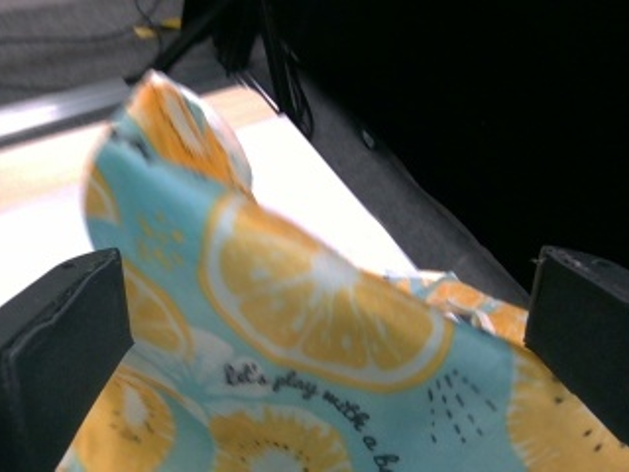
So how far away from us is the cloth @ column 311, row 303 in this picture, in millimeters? 87
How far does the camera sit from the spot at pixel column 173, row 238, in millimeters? 86
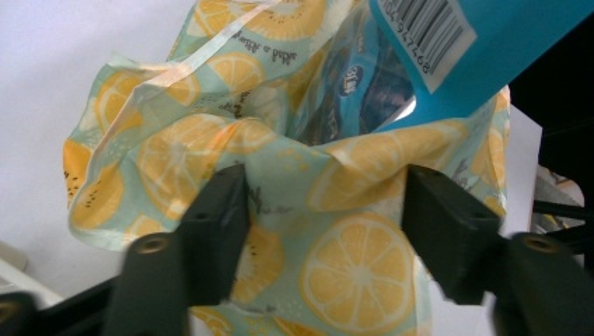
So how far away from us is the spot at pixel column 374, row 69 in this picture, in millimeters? 125
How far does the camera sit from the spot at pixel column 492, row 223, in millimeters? 67
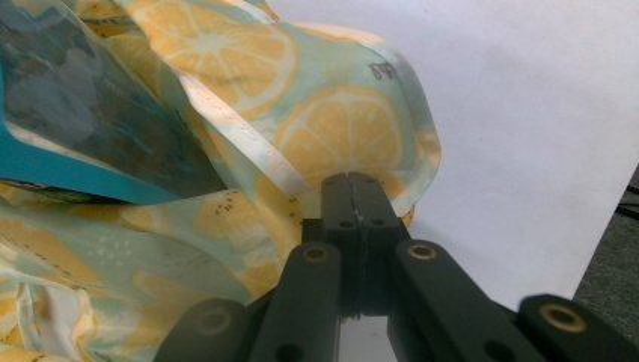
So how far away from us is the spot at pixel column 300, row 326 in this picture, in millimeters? 52
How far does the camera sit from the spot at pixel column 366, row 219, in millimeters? 84
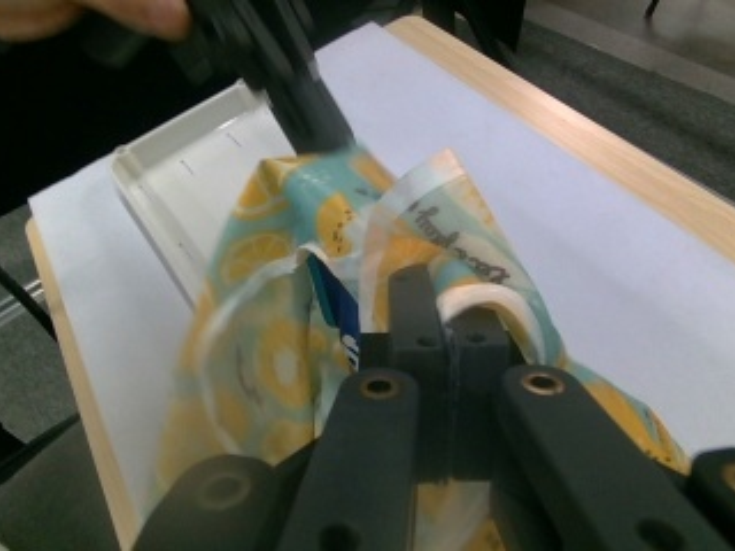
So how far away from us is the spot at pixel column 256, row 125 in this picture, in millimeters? 612
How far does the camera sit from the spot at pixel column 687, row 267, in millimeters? 410
